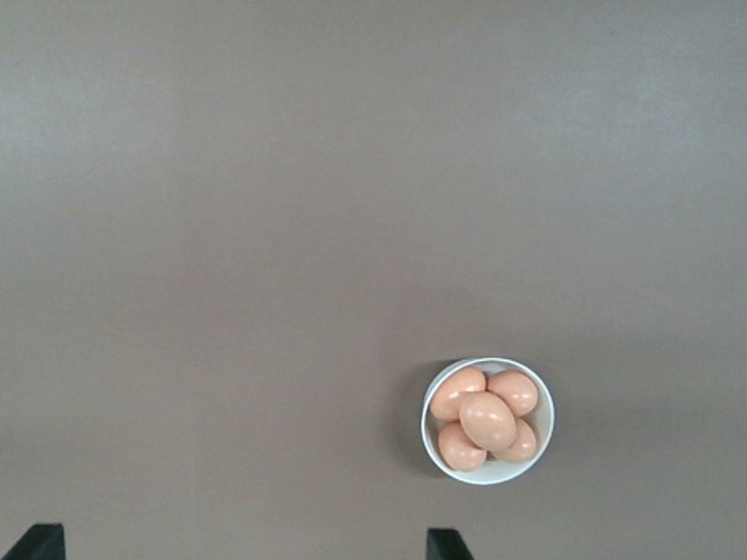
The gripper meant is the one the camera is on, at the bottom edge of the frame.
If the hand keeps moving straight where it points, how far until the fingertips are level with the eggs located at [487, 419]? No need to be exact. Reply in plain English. The gripper's remaining advance to be level with the eggs located at [487, 419] is 349 mm.
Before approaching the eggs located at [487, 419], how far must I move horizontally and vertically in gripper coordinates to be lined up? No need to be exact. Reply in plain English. To center the eggs located at [487, 419] on the tool axis, the gripper moves 180 mm right and 67 mm down.
